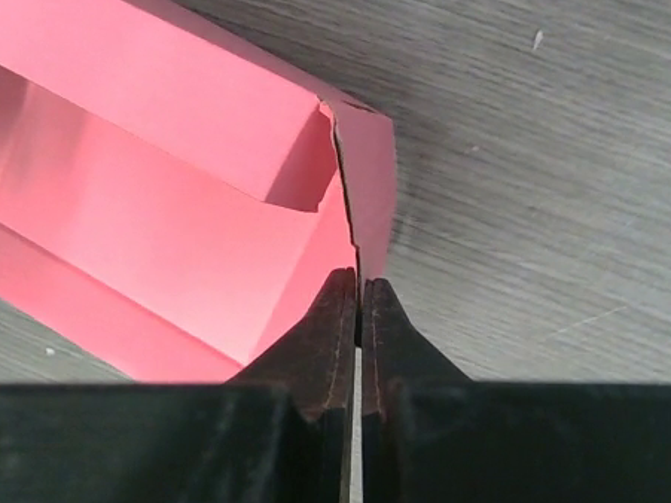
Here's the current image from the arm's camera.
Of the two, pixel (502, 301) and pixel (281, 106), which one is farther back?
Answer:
pixel (502, 301)
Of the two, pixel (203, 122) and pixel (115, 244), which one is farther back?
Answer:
pixel (115, 244)
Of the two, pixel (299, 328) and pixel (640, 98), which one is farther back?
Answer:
pixel (640, 98)
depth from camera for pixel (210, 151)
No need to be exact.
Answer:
0.12m
